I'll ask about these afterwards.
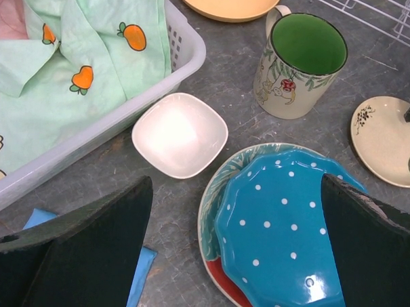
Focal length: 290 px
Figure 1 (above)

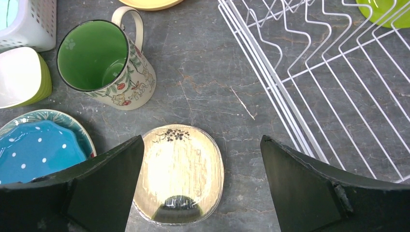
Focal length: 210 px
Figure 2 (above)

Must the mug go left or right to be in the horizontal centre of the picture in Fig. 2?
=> Right
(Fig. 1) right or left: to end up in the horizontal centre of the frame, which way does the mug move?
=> Left
